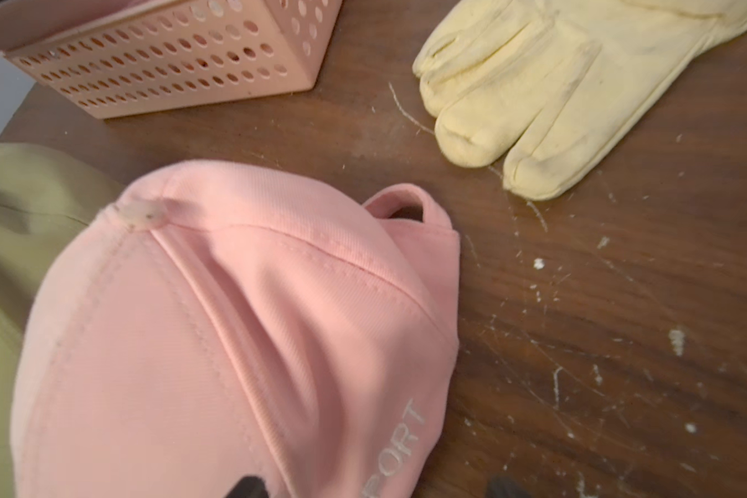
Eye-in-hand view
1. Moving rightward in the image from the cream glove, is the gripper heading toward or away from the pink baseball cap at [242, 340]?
Away from
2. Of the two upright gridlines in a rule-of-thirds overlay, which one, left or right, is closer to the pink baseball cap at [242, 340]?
Left
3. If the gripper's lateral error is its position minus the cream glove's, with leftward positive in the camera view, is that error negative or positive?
Positive
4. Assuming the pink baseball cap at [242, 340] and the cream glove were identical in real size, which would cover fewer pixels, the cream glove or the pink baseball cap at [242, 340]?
The cream glove
